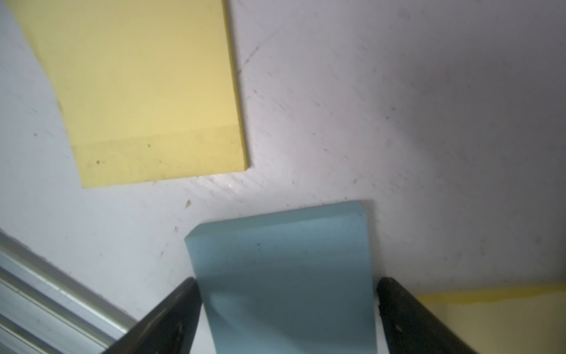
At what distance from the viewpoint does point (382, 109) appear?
0.261 ft

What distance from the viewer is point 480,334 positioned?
0.305ft

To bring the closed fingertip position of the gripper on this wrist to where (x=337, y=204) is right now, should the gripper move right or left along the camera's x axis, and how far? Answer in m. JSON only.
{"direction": "right", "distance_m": 0.022}

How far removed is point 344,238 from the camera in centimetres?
8.0

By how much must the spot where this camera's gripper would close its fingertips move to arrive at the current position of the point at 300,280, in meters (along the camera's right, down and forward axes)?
(0.006, -0.009, -0.010)

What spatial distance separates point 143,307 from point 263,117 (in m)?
0.11

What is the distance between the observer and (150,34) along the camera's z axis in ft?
0.25

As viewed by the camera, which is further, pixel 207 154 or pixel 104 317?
pixel 104 317

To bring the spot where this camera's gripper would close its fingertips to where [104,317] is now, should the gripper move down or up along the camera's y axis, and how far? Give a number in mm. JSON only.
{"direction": "down", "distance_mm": 21}

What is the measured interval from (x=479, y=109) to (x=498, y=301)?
81 millimetres

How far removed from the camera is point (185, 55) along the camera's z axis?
0.255ft

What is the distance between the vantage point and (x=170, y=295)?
84 mm

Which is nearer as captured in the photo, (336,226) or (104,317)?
(336,226)

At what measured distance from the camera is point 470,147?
0.08 meters

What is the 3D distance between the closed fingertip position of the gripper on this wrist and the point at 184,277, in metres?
0.05

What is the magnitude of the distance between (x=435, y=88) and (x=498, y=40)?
0.03 meters

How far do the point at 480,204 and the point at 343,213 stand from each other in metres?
0.06

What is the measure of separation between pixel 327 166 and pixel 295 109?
0.03m

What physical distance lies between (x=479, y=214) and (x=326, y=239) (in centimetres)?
6.7

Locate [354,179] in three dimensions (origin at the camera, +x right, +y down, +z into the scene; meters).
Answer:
(0.030, 0.002, 0.086)

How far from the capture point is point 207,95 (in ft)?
0.26

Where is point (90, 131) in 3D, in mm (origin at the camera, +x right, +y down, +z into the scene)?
(-85, -18, 87)

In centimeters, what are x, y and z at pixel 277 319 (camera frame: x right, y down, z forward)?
(-0.3, 6.1, 9.0)

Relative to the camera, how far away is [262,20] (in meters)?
0.08
